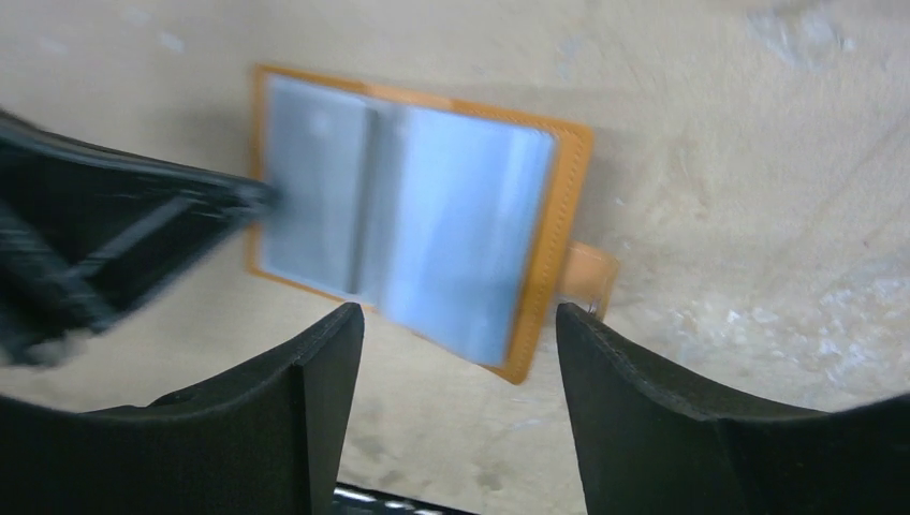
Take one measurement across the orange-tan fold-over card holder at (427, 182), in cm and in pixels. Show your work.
Physical span ≈ 15.8 cm
Edges: (277, 201), (617, 266)
Apparent span = √((617 − 277)² + (266 − 201)²) = 346 px
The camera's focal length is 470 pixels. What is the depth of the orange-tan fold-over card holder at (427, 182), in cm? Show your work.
Depth = focal length × physical span ÷ apparent span = 470 × 15.8 ÷ 346 = 21.5 cm
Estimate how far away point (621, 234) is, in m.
0.199
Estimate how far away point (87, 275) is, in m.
0.162
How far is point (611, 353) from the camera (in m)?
0.100
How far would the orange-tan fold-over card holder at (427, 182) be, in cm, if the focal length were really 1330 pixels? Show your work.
Depth = focal length × physical span ÷ apparent span = 1330 × 15.8 ÷ 346 = 60.7 cm
